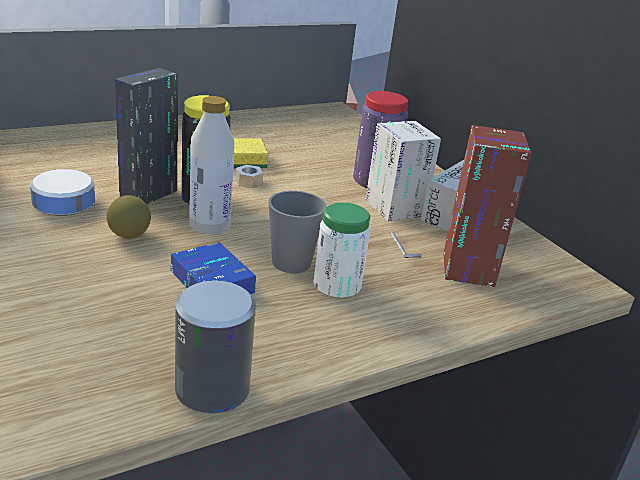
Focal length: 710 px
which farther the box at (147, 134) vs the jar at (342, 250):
box
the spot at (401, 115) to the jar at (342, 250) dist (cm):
35
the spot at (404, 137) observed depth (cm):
102
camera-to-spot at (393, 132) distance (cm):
104
